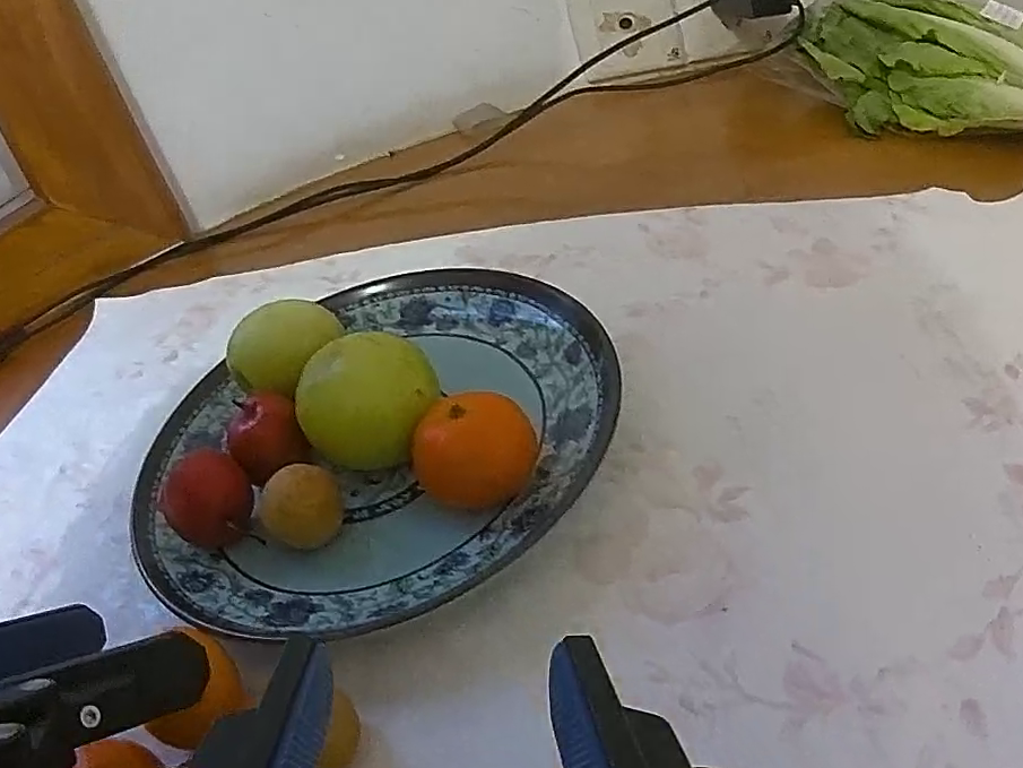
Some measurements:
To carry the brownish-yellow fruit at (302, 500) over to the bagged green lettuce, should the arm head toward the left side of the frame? No
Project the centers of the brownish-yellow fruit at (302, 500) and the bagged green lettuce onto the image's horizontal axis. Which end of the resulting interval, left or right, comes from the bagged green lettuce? Right
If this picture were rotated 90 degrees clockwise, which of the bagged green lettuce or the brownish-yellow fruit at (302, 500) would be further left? The brownish-yellow fruit
